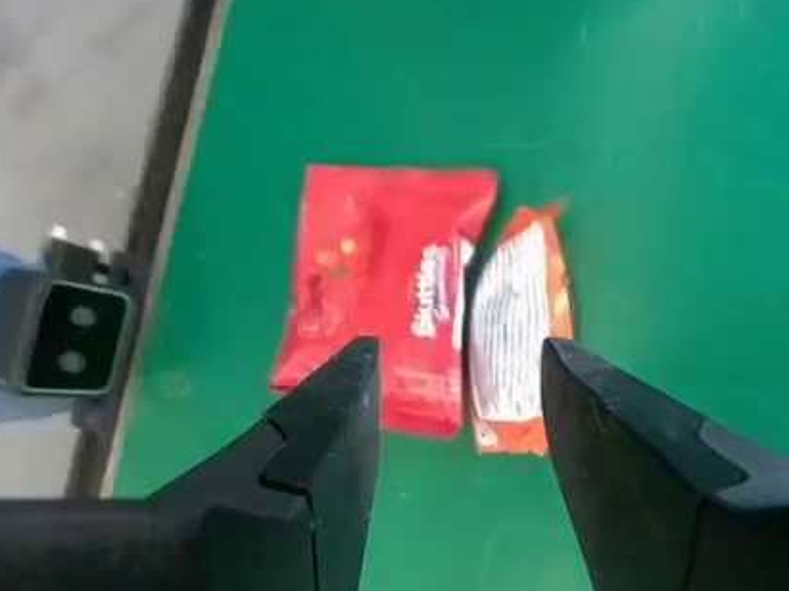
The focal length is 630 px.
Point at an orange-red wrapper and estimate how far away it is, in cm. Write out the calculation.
Location: (507, 330)
Opposite edges: (521, 208), (521, 453)
Size in pixels = 453 - 208 = 245 px
Actual size: about 8.4 cm
Distance from the camera = focal length * actual size / size in pixels = 630 * 8.4 / 245 = 21.6 cm
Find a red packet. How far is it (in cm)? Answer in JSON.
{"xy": [379, 296], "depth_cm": 22.0}
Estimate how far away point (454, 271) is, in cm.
21.1
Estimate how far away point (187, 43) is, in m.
0.299
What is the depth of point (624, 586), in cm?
7.6
